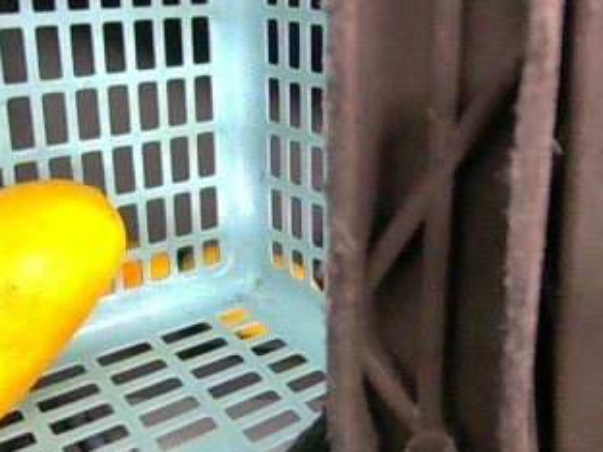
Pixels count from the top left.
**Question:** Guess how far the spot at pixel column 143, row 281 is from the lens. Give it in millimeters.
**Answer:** around 360 mm

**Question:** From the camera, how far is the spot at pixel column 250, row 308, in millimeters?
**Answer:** around 382 mm

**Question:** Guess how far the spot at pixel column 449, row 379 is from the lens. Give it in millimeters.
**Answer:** around 77 mm

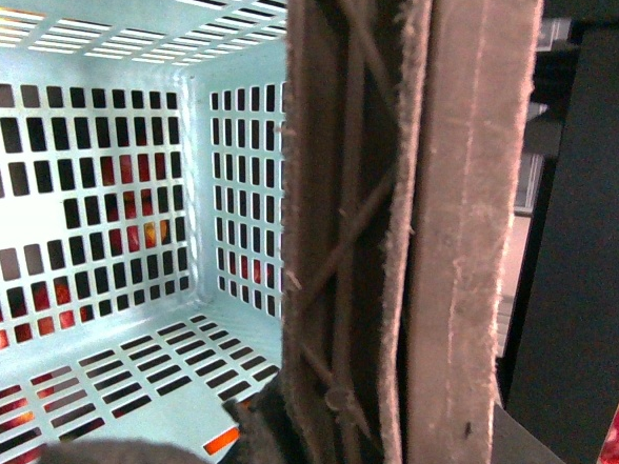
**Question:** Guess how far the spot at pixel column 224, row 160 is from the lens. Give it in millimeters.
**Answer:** around 309 mm

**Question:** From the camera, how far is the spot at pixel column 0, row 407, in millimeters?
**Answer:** around 272 mm

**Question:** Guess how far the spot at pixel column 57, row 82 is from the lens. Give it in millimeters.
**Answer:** around 276 mm

